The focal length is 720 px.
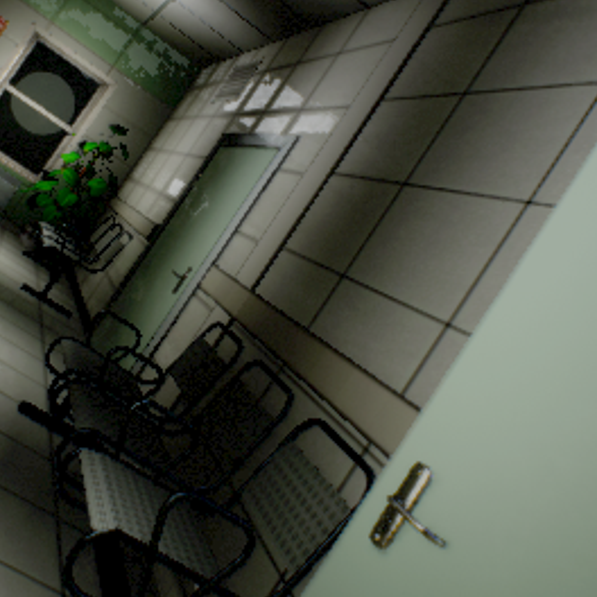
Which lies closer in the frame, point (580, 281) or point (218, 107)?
point (580, 281)

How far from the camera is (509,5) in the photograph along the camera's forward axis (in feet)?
11.1

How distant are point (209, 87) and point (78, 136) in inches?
80.6

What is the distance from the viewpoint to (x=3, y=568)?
7.75 ft

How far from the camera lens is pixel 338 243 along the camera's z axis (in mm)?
3468

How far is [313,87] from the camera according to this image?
16.7 feet

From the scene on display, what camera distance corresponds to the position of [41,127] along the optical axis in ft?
29.7

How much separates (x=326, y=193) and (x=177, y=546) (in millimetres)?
2187

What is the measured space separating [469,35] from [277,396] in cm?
197

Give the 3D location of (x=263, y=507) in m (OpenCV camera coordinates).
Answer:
(-0.14, 0.67, 2.51)

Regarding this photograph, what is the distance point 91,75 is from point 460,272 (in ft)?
25.9

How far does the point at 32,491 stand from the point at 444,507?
1.87m

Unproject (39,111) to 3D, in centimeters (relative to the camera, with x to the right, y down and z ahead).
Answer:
(-345, -249, 900)

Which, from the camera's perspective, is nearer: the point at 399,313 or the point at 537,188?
the point at 537,188

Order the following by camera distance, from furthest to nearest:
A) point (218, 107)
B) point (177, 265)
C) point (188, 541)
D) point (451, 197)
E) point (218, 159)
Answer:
point (218, 107), point (218, 159), point (177, 265), point (451, 197), point (188, 541)

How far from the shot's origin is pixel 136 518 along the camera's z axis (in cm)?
214

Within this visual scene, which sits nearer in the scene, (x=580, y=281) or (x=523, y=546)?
(x=523, y=546)

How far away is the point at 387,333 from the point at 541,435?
1.08m

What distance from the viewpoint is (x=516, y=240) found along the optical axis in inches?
97.6

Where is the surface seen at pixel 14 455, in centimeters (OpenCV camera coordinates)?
(-126, 69, 316)

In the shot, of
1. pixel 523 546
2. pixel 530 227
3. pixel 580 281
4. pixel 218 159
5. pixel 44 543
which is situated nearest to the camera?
pixel 523 546

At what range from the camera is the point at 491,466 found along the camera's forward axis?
177 centimetres

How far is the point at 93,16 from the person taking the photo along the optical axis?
29.1 ft
